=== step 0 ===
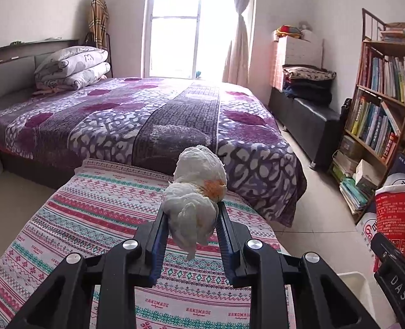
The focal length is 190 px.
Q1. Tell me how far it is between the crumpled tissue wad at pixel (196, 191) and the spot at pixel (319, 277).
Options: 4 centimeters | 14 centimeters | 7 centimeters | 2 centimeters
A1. 7 centimeters

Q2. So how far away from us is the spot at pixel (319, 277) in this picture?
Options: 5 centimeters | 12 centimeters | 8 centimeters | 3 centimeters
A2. 5 centimeters

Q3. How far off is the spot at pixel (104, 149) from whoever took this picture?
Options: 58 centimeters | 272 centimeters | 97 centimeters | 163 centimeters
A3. 58 centimeters

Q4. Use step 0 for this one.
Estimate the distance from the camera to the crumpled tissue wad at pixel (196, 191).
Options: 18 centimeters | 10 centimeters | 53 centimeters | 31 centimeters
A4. 10 centimeters

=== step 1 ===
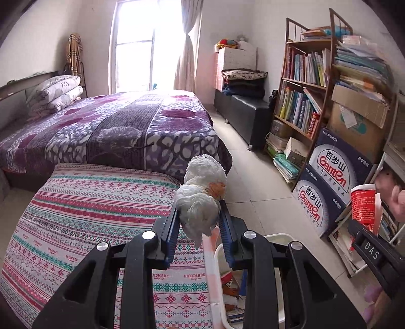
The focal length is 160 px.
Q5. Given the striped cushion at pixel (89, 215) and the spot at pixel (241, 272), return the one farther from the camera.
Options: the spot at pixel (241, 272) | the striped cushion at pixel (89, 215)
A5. the spot at pixel (241, 272)

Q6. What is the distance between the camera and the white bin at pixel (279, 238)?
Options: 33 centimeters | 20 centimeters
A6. 33 centimeters

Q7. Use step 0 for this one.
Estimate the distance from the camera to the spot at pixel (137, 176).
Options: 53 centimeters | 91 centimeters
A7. 53 centimeters

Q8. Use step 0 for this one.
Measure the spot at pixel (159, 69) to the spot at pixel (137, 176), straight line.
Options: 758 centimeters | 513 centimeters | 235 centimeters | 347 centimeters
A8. 235 centimeters

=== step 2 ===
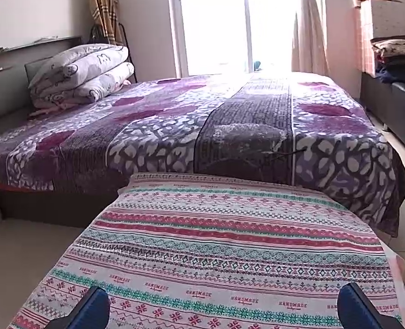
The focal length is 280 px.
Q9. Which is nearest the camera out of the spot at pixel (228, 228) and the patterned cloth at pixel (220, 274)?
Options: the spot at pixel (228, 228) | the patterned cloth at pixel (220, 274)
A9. the patterned cloth at pixel (220, 274)

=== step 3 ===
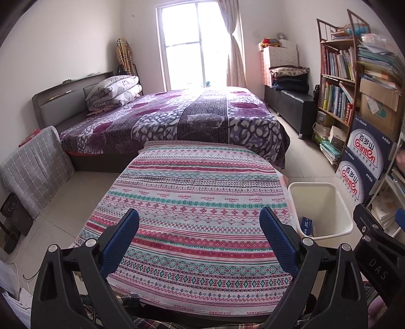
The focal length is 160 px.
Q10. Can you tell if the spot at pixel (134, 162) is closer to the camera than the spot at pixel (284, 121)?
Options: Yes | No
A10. Yes

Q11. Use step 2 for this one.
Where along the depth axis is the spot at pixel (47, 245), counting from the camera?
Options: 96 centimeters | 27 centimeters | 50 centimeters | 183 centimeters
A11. 96 centimeters

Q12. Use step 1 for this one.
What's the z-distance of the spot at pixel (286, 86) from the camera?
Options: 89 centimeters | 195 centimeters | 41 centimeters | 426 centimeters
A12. 89 centimeters

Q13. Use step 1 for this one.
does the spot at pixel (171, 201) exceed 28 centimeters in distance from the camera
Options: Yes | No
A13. Yes

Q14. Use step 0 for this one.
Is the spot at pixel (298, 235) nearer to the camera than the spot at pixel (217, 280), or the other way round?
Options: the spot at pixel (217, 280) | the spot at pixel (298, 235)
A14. the spot at pixel (217, 280)

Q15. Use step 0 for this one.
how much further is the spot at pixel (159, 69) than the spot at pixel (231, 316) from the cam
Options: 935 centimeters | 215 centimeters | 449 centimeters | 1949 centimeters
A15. 215 centimeters

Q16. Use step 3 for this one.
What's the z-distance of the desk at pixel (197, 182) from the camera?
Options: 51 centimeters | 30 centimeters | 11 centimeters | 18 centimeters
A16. 51 centimeters

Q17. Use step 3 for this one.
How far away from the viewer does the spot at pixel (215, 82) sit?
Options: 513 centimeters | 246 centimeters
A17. 246 centimeters

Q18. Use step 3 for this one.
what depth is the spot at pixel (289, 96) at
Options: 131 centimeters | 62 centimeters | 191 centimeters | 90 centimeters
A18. 131 centimeters

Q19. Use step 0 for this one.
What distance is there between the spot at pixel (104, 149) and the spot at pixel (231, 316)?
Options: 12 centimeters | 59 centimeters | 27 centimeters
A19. 59 centimeters

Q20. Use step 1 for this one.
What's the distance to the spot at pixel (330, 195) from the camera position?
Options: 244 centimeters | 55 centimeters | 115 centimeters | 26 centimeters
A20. 55 centimeters

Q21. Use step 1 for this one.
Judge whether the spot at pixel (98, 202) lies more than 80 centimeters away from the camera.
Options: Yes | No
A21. No

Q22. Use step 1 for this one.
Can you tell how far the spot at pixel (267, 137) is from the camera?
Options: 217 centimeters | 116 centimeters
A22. 116 centimeters

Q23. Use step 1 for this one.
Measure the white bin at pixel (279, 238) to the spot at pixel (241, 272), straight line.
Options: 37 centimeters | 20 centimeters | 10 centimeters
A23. 20 centimeters

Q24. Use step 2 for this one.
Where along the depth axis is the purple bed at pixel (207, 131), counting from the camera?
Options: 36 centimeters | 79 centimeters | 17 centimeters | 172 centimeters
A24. 79 centimeters

